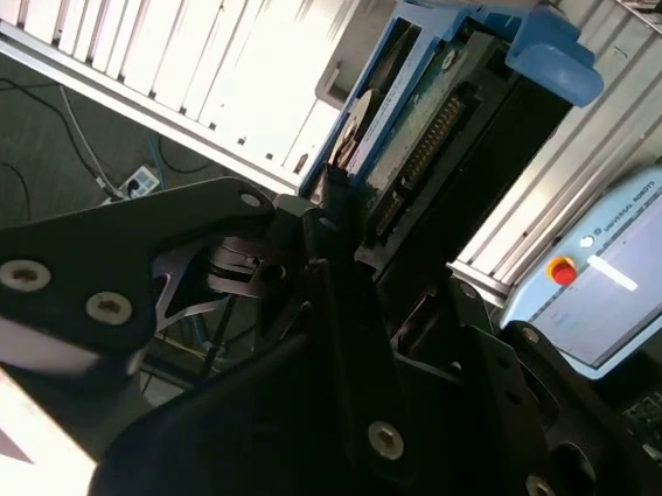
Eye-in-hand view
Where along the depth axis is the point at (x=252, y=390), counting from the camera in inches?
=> 2.8
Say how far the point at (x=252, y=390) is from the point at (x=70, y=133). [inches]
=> 65.5
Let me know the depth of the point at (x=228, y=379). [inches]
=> 2.8
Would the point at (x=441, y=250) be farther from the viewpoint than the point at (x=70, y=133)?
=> no
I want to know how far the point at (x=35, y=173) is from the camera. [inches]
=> 60.7
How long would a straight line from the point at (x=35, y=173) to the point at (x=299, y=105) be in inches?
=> 53.3
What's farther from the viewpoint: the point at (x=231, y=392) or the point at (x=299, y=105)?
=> point at (x=299, y=105)
